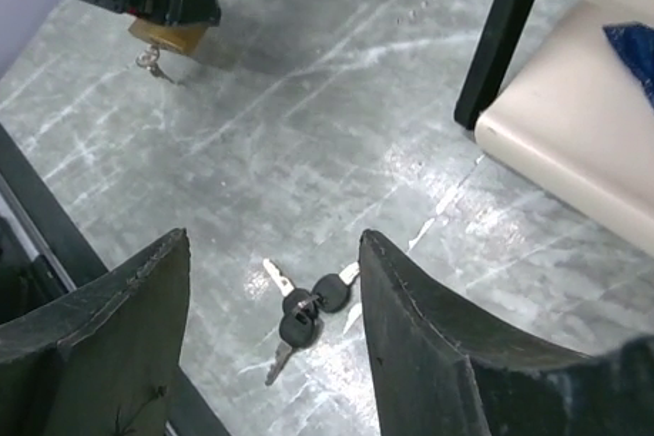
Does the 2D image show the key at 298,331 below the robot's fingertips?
yes

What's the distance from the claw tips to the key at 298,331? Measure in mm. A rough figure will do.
223

